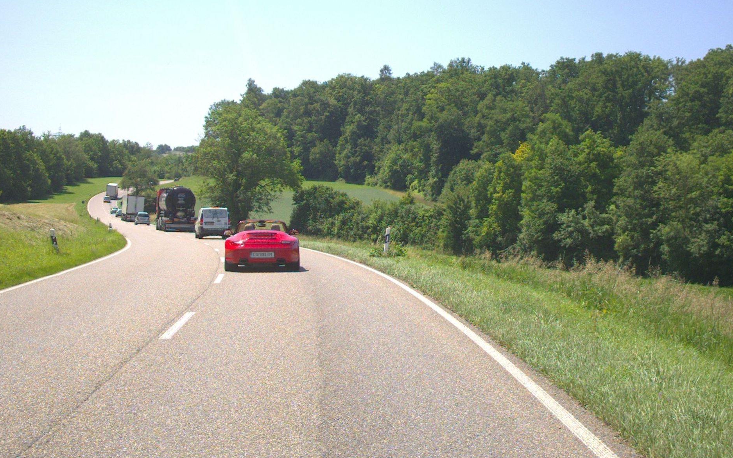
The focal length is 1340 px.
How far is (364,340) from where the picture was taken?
15484mm

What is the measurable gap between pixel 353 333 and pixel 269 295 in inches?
280

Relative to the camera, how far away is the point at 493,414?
1001 cm

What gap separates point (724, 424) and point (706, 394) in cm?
182

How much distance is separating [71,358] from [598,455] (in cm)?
682

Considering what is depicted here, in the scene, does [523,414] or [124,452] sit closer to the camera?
[124,452]

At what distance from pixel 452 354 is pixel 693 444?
6315mm

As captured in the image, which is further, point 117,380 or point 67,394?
point 117,380

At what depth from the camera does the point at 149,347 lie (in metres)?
14.7

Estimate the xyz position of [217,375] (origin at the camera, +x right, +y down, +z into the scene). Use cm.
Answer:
(-136, 132, 1216)

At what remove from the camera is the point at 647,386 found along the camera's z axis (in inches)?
414

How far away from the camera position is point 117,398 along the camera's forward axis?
35.1 feet

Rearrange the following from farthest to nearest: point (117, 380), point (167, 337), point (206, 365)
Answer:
point (167, 337) → point (206, 365) → point (117, 380)

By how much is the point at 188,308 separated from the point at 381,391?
9350mm

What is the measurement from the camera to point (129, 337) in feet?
51.7

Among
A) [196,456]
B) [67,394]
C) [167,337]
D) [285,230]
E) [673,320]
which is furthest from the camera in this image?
[285,230]

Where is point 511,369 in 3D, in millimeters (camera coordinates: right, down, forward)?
(1379, 1325, 12716)

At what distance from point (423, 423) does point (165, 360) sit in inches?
179

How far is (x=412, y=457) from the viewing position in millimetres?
8209

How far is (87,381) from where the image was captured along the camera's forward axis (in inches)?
464

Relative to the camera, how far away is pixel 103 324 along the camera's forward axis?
17.5m

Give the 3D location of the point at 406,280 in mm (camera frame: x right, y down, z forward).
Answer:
(842, 1070, 28031)

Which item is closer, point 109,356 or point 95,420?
point 95,420
